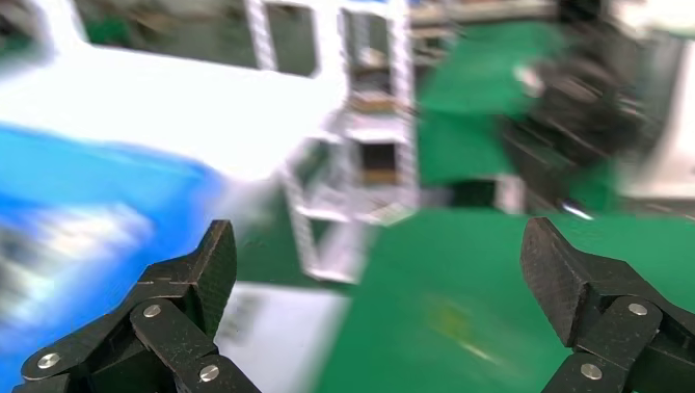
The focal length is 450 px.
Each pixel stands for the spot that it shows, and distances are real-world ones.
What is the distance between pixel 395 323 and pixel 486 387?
0.462 feet

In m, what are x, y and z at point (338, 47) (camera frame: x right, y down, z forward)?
(-0.014, -0.224, 0.683)

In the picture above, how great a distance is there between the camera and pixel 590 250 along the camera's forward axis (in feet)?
2.311

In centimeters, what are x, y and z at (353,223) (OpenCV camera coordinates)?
(1.1, 4.9, 82.5)

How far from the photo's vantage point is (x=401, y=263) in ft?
2.331

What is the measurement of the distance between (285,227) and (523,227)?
164.1 centimetres

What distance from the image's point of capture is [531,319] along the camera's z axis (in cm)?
59.7

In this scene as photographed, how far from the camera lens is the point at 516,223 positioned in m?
0.778

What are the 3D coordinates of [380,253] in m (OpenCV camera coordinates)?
(0.054, 0.092, 0.737)

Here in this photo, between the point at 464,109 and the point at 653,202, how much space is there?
1.343 m

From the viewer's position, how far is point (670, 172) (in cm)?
204.2

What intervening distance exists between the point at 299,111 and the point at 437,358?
0.357 metres

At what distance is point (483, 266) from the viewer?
2.264ft

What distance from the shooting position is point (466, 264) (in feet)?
2.293

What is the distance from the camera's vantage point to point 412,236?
0.766 meters

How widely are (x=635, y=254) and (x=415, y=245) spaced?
0.335 metres

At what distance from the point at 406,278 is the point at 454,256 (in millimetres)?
92

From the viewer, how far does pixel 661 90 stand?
1.958 m
